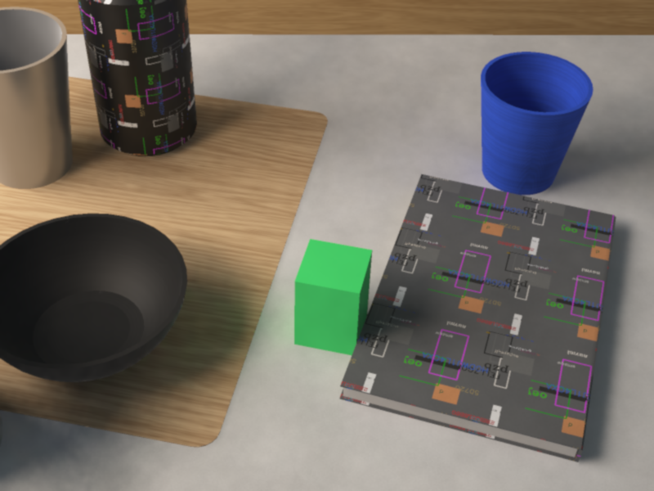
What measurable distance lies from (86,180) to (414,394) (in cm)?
29.9

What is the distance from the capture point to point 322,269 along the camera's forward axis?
0.563 meters

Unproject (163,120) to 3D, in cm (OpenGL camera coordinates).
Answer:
(-11.8, 9.0, -69.7)

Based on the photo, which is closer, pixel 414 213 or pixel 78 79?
pixel 414 213

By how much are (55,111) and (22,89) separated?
36mm

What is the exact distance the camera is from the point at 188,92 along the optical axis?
0.704m

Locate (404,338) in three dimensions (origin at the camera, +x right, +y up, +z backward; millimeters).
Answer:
(46, -56, -582)

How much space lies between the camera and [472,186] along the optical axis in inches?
27.04

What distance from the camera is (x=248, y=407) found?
21.96 inches

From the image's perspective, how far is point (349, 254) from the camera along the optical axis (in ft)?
1.879

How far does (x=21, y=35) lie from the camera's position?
2.228 ft

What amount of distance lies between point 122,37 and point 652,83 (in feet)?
1.445

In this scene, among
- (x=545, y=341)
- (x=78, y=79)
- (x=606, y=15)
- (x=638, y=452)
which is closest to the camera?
(x=638, y=452)

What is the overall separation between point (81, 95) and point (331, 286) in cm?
33.2

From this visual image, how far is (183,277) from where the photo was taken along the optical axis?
569 millimetres

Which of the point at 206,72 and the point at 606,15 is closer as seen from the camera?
the point at 206,72

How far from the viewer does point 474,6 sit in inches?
47.66
